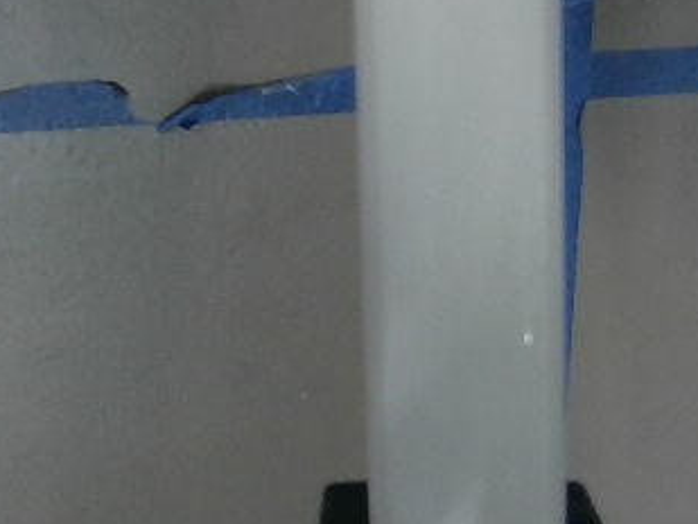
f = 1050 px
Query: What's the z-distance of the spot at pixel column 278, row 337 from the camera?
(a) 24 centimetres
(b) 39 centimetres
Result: (a) 24 centimetres
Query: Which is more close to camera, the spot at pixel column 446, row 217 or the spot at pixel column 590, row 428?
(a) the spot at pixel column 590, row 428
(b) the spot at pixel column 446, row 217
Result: (b) the spot at pixel column 446, row 217
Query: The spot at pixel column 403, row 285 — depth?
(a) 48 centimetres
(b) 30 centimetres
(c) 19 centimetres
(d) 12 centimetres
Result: (d) 12 centimetres
